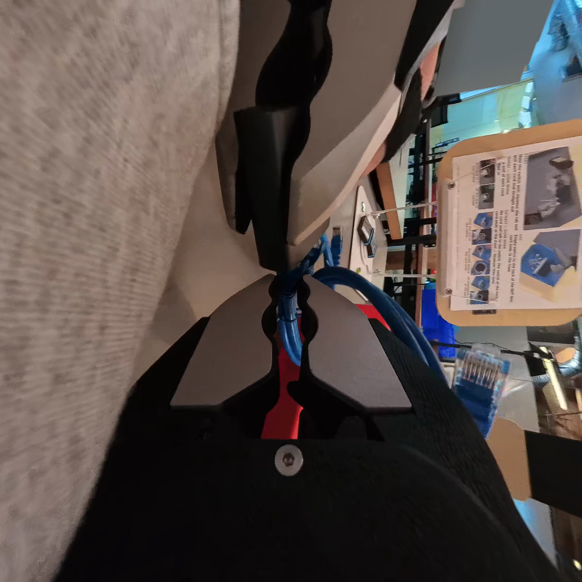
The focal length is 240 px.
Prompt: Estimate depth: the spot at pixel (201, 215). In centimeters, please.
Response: About 17.9 centimetres.

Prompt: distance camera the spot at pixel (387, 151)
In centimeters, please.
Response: About 9.8 centimetres.

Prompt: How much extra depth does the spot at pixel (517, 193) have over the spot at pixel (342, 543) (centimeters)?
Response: About 38.0 centimetres.

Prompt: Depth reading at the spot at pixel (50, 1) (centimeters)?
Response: About 3.2 centimetres.

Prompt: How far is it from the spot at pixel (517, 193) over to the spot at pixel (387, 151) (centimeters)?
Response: About 48.8 centimetres.

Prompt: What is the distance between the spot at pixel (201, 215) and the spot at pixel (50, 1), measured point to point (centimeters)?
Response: About 15.1 centimetres.

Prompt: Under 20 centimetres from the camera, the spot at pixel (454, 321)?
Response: No.

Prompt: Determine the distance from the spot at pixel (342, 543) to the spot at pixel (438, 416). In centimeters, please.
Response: About 3.8 centimetres.

